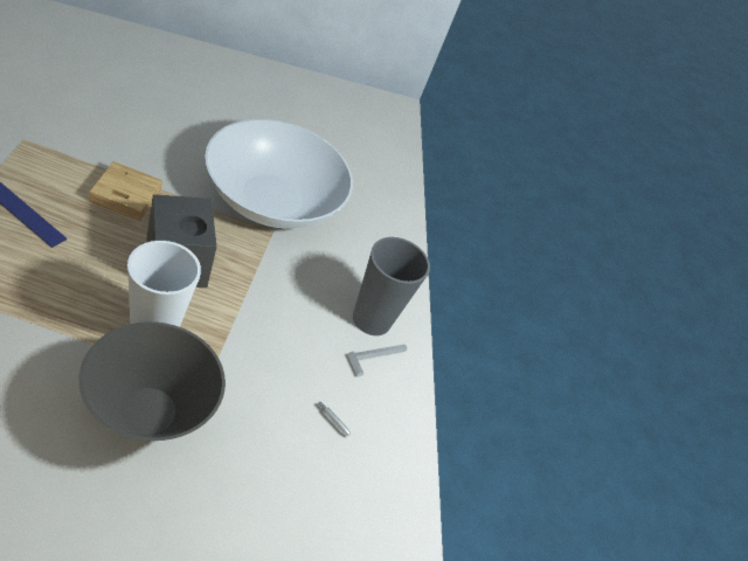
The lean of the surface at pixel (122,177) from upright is 88°.
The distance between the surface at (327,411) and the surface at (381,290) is 15 cm.
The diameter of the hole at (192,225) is 3 cm.
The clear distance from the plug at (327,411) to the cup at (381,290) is 12 cm.
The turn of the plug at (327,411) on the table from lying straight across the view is 45°.
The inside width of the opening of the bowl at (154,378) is 13 cm.
